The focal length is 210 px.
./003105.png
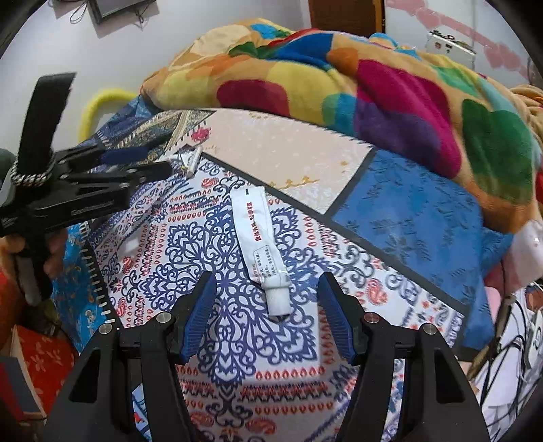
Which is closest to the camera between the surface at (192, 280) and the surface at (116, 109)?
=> the surface at (192, 280)
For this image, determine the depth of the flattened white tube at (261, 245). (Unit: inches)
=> approx. 5.4 inches
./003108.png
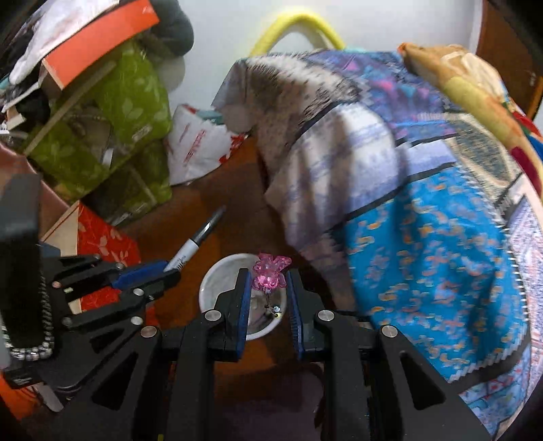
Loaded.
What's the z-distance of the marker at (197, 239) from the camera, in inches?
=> approx. 7.5 inches
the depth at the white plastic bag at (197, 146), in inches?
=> approx. 28.1 inches
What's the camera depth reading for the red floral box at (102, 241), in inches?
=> approx. 18.8 inches
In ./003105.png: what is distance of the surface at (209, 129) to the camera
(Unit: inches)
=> approx. 9.6 inches
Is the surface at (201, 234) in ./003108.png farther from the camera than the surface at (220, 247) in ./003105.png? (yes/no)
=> yes
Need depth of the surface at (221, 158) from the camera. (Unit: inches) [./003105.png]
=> approx. 8.1 inches
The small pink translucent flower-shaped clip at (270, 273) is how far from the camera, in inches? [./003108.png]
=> approx. 5.1 inches
